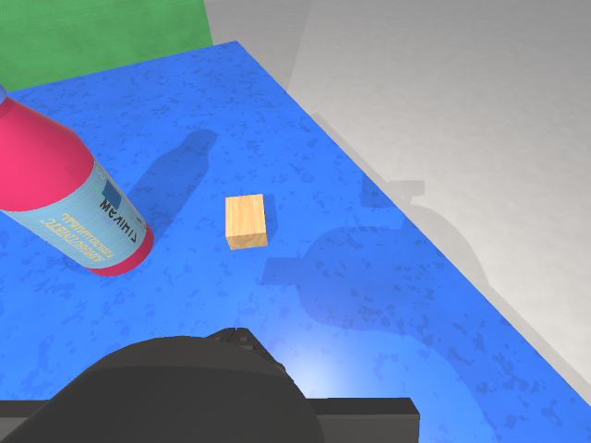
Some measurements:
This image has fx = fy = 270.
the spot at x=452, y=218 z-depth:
1206 mm.
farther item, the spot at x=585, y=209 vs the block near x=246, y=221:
The spot at x=585, y=209.
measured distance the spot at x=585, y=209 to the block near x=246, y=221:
1697 mm.
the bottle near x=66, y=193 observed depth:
148 mm.
